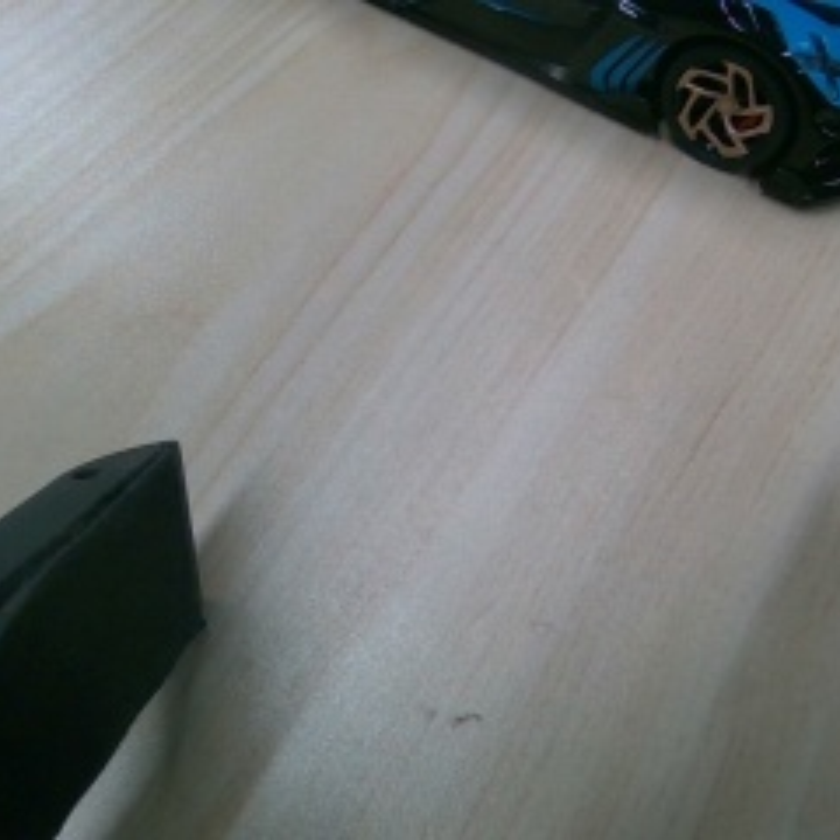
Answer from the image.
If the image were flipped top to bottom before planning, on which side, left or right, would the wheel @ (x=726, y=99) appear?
right
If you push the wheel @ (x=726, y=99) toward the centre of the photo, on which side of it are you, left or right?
right
